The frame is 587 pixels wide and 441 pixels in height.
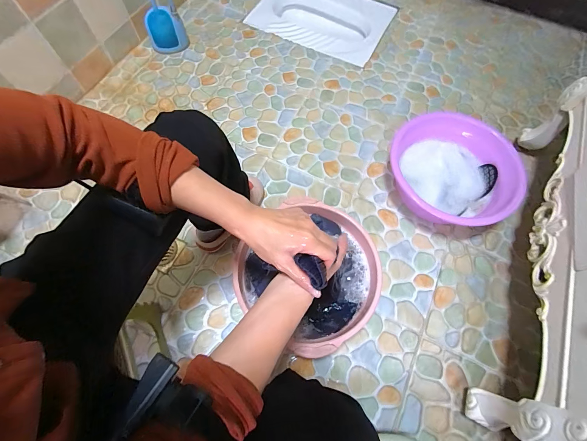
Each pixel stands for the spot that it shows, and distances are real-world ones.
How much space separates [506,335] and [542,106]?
876 millimetres

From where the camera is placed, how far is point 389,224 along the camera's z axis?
0.855 meters

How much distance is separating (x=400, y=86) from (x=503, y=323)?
2.797ft

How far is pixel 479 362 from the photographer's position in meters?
0.712

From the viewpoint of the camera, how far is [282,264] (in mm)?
355

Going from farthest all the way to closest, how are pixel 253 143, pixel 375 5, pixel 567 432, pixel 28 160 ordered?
pixel 375 5 > pixel 253 143 > pixel 567 432 > pixel 28 160

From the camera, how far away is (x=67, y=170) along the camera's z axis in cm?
27.2

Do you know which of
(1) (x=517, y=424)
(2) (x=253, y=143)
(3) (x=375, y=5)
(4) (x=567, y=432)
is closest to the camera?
(4) (x=567, y=432)

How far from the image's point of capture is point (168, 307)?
746mm

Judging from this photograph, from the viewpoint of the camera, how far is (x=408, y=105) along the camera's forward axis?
3.423ft

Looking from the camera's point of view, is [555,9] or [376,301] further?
[555,9]

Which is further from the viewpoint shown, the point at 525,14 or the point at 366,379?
the point at 525,14

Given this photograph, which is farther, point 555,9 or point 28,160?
point 555,9

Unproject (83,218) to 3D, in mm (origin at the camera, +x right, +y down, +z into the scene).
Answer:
(-301, -2, 413)

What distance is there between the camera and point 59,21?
846 mm

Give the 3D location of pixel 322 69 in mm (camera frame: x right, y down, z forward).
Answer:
(111, -573, 1095)

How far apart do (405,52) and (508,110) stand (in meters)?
0.443

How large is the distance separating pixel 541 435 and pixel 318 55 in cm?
123.2

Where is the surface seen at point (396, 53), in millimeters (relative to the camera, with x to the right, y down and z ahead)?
(412, -664, 1148)

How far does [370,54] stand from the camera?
1.145 meters

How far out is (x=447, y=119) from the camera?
32.43 inches

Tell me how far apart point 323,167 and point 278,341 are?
0.681 m

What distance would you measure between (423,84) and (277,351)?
1.117m
